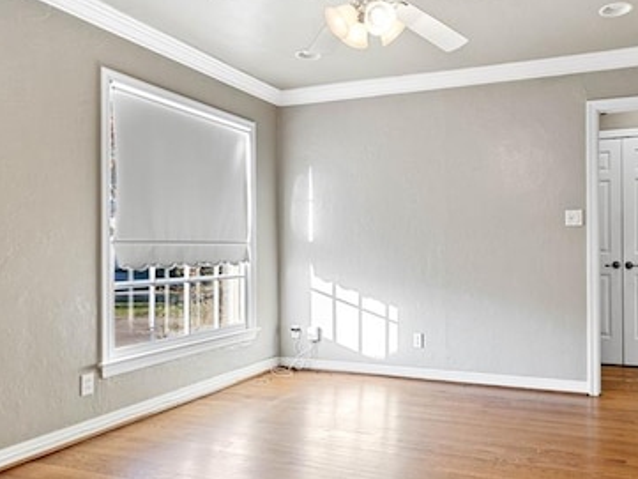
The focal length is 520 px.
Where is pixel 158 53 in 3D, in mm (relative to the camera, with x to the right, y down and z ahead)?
(-1057, -1256, 3818)

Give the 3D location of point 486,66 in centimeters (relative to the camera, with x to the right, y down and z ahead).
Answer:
(132, -135, 397)

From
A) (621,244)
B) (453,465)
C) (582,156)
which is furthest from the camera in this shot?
(621,244)

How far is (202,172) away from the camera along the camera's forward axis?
13.7 ft

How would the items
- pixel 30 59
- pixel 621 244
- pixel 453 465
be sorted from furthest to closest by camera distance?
pixel 621 244 > pixel 30 59 > pixel 453 465

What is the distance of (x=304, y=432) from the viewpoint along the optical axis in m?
3.17

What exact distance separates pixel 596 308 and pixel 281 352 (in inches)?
110

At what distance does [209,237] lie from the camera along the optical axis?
13.8ft

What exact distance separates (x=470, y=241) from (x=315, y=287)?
1.50m

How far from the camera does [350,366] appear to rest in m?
4.61

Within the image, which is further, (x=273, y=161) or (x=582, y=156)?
(x=273, y=161)

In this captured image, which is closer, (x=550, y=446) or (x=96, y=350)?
(x=550, y=446)

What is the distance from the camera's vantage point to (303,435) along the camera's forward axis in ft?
10.2

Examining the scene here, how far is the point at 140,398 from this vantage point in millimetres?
3636

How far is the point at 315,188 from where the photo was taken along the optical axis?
4.83 metres

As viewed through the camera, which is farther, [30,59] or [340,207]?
[340,207]

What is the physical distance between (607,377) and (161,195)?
12.5 feet

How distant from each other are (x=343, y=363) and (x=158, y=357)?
5.29ft

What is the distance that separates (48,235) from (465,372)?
9.91 ft

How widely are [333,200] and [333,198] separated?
0.02 meters

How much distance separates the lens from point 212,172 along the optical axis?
427 cm

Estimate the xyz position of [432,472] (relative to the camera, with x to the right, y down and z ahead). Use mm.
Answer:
(561, 1148, 2481)

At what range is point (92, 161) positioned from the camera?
336 centimetres
